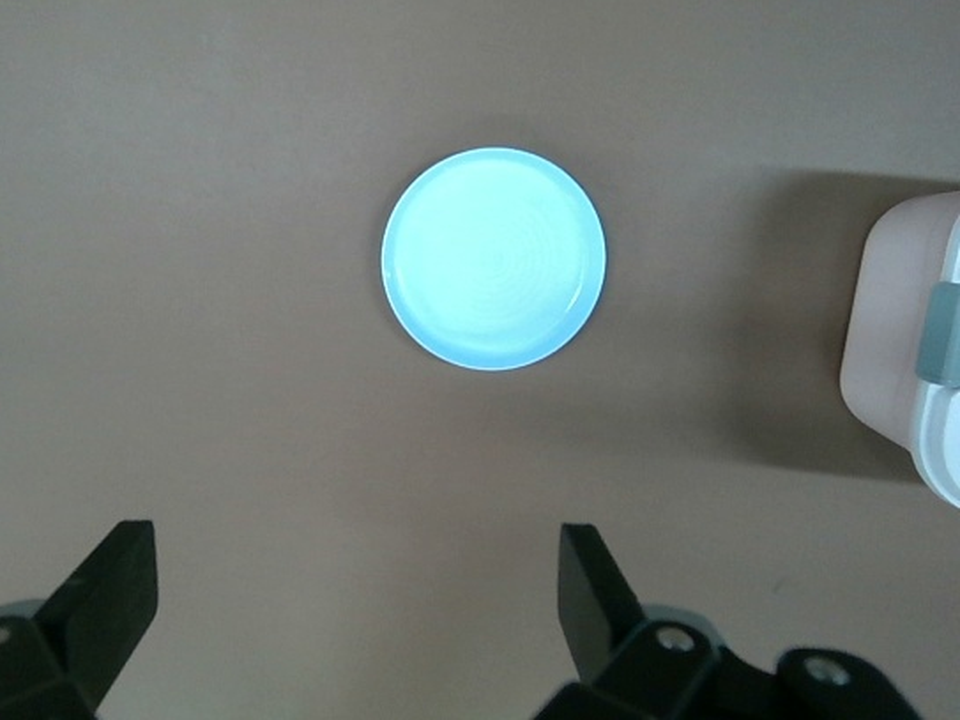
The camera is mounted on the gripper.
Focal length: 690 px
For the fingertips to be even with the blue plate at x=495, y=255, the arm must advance 42.6 cm.
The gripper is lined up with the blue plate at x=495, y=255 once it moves 9.1 cm right and 6.5 cm up.
